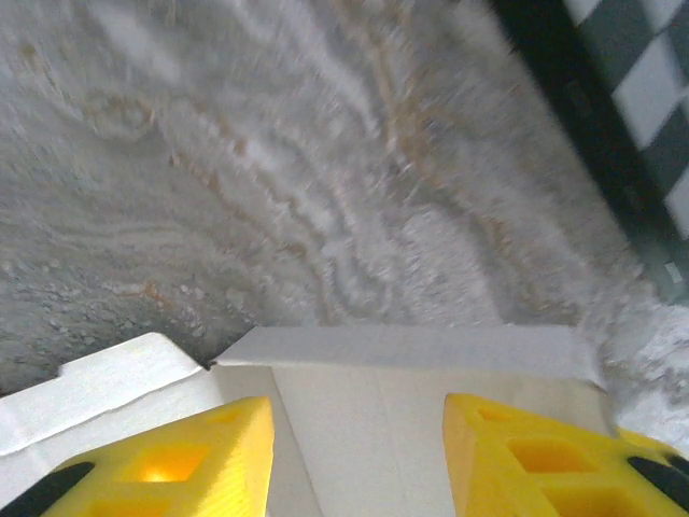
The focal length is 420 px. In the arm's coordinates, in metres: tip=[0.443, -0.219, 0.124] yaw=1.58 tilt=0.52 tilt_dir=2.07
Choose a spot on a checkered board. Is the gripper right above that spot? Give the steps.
Checkered board: pixel (635, 38)
Where the gripper would land: (246, 295)
Offset right in the image ~ 0.181 m
Offset up in the image ~ 0.114 m
Image right, in the arm's axes = (cos(yaw), sin(yaw)) = (cos(1.58), sin(1.58)) = (-0.009, 1.000)
Image up, in the arm's axes = (-sin(yaw), cos(yaw)) = (-1.000, -0.009)
Move = offset right * image right + offset up * image up = 0.181 * (-0.009, 1.000) + 0.114 * (-1.000, -0.009) = (-0.116, 0.180) m
Goal = tip + move = (0.443, -0.219) + (-0.116, 0.180) = (0.327, -0.039) m
Length of the move = sqrt((-0.116)**2 + 0.180**2) = 0.214 m
Lined up (within 0.02 m)? 0.214 >= 0.02, so no
